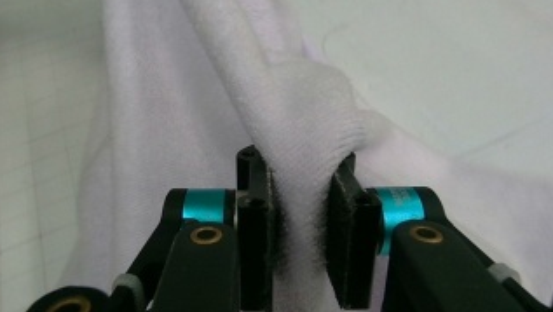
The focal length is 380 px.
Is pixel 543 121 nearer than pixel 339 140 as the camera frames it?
No

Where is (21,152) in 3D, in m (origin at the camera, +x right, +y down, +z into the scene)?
(-0.175, -0.002, 0.248)

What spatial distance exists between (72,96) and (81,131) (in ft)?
0.127

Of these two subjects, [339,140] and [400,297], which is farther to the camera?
[339,140]

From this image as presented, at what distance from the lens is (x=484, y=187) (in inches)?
8.87

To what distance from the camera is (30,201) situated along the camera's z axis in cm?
22.5

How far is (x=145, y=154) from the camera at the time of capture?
0.149m

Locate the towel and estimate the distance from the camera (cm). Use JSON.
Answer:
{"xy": [180, 56], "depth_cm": 15.3}

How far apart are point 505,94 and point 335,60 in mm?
117

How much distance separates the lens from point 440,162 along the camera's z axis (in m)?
0.235

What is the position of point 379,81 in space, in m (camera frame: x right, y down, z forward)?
(0.073, -0.054, 0.278)

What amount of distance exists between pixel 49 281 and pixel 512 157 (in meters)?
0.276

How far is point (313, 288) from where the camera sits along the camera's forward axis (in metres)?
0.098

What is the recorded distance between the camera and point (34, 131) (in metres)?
0.259

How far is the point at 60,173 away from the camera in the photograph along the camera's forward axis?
0.778 ft

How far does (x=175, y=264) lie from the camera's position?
5.9 centimetres

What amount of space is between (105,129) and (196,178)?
0.462 feet

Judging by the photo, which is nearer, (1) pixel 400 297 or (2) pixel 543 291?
(1) pixel 400 297
